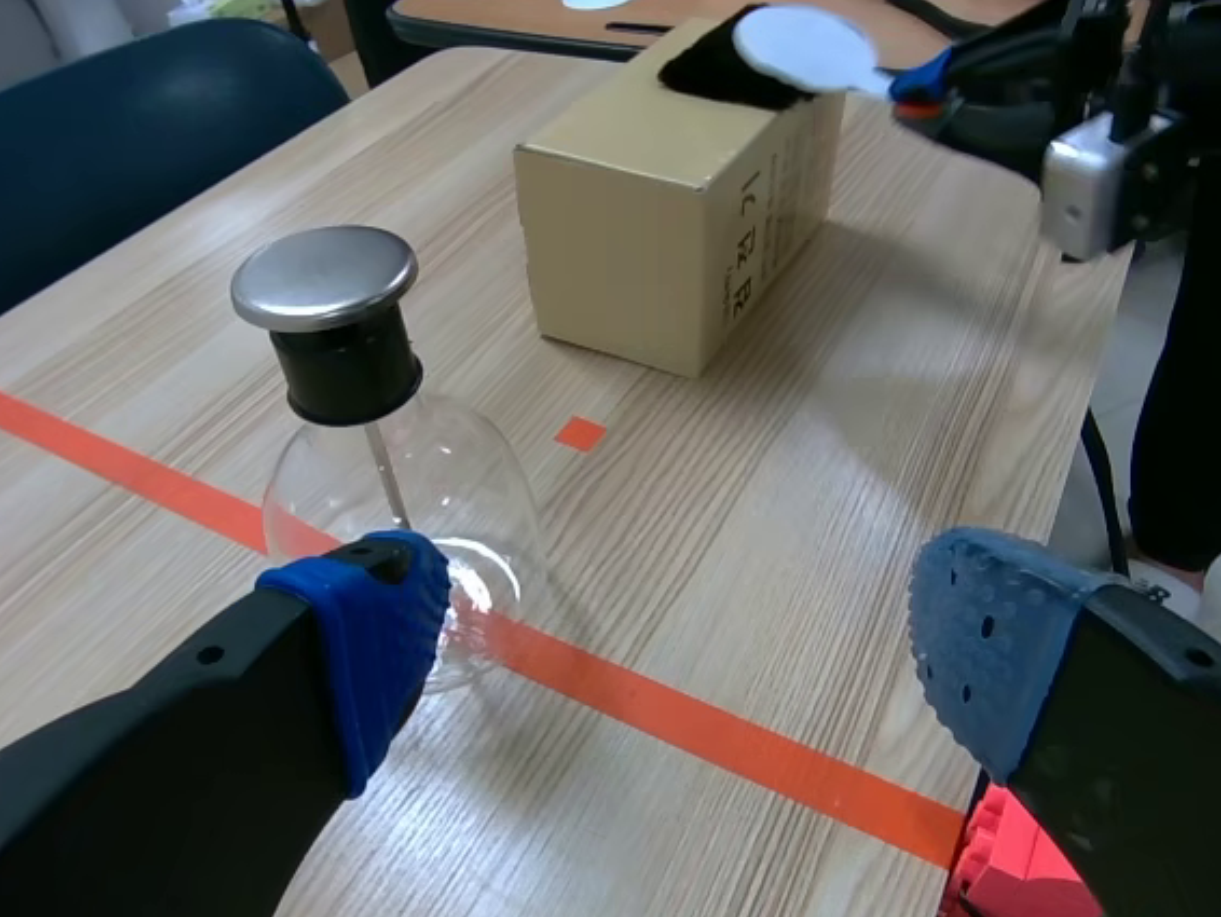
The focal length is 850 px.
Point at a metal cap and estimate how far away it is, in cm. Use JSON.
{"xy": [320, 279], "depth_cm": 22.1}
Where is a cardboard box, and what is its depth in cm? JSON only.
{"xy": [671, 203], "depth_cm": 36.3}
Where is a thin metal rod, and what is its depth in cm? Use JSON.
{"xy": [374, 430], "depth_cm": 24.8}
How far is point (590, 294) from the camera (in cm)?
42.0
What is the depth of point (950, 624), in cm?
11.9
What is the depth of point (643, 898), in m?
0.259
